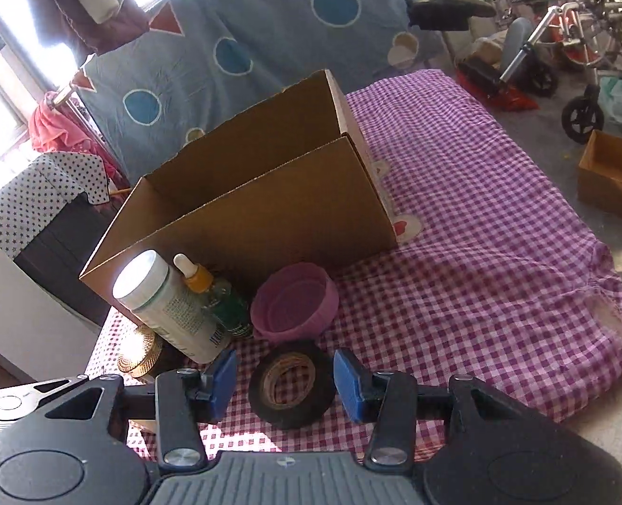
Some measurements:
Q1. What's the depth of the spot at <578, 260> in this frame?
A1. 18.7 cm

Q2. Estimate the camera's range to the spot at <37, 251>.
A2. 95.0 cm

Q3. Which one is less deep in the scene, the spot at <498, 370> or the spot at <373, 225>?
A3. the spot at <498, 370>

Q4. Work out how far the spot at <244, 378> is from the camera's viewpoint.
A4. 26.2 cm

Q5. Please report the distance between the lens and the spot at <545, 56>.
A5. 100.3 cm

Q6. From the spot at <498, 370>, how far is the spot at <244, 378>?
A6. 18.6 cm

